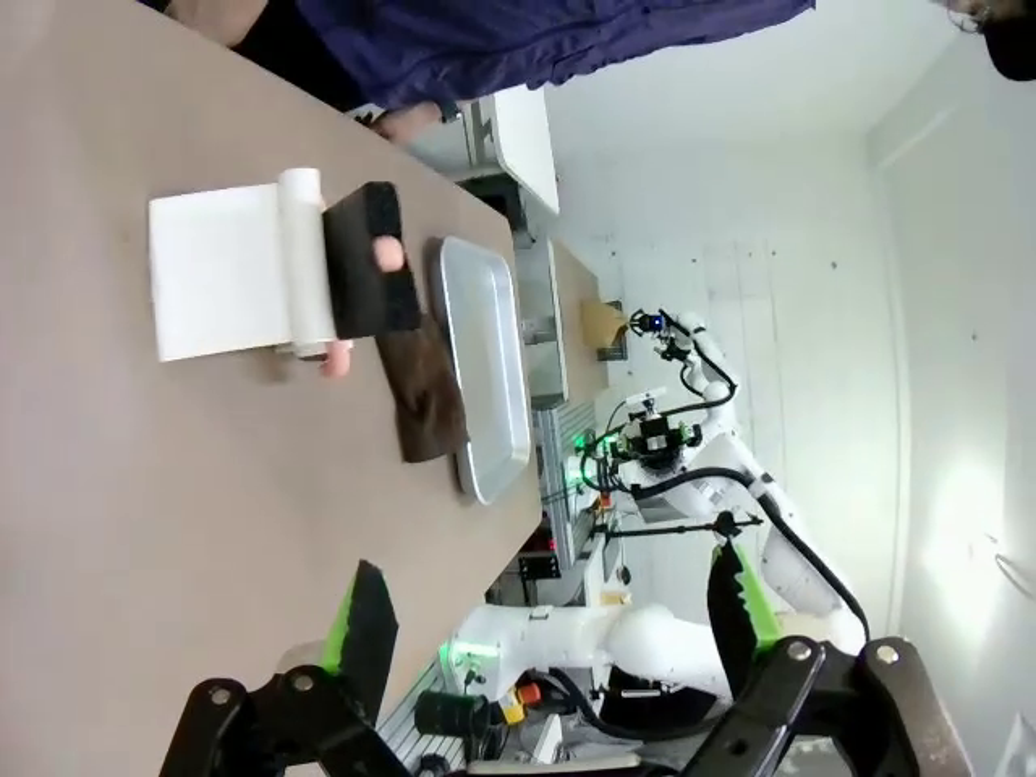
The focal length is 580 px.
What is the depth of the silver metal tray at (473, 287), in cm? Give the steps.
Physical size ≈ 37.1 cm
Edges: (466, 242), (503, 492)
Size in the image = √((503 − 466)² + (492 − 242)²) = 253 px
Depth = focal length × physical size / size in the image = 580 × 37.1 / 253 = 85.1 cm
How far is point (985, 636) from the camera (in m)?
2.490
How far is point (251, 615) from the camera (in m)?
0.361
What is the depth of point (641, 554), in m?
3.807
